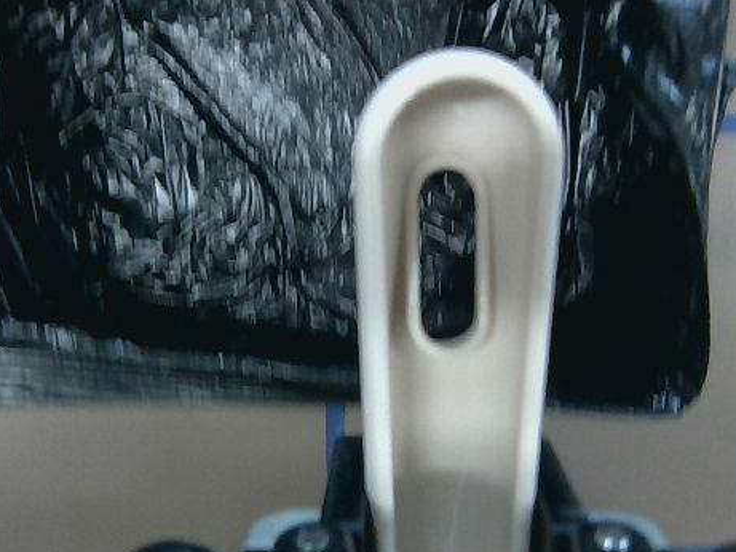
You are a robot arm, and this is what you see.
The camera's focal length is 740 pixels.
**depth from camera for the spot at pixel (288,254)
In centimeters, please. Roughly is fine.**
~35 cm

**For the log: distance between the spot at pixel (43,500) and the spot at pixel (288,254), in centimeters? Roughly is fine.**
~18 cm

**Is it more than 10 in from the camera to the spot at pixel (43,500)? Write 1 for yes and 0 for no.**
1

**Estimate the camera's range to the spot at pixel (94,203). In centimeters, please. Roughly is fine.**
~34 cm

